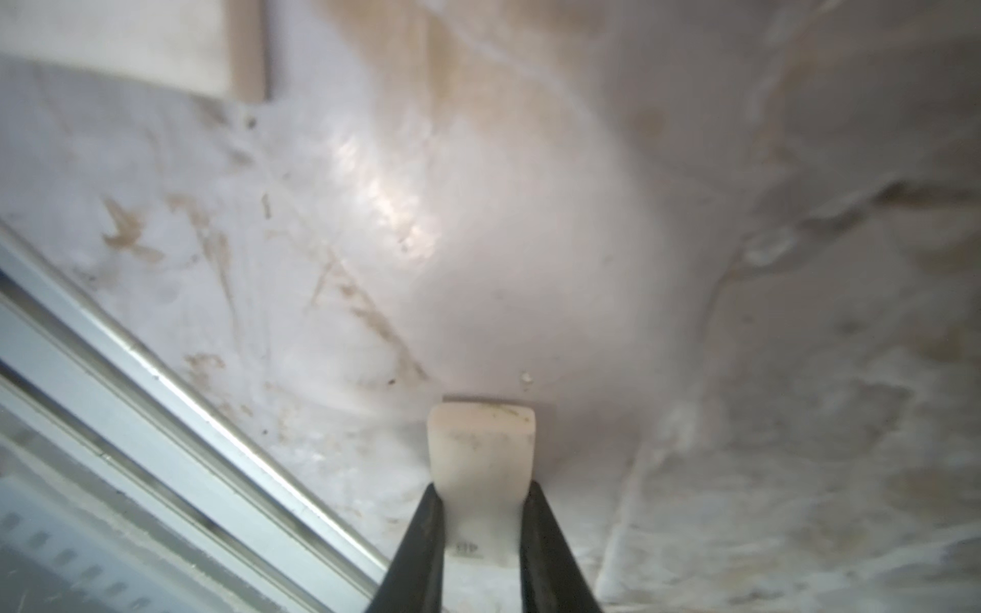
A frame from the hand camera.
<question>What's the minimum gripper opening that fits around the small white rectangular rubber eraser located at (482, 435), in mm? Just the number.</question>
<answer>24</answer>
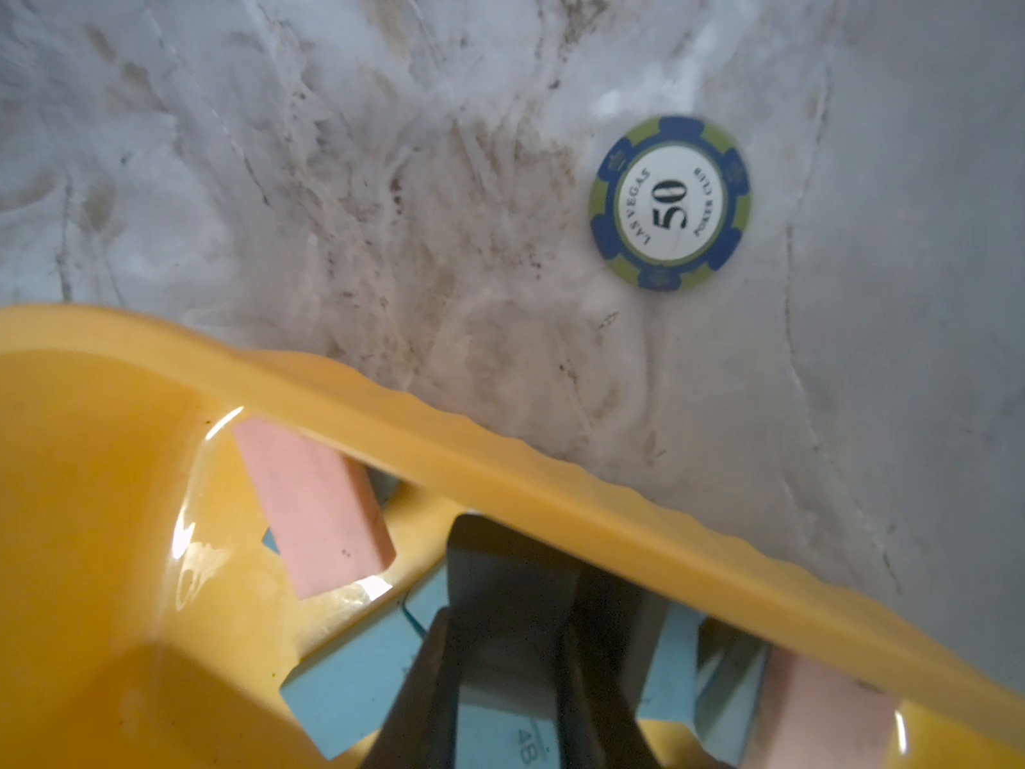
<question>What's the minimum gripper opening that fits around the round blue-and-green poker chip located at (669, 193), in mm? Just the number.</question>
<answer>39</answer>
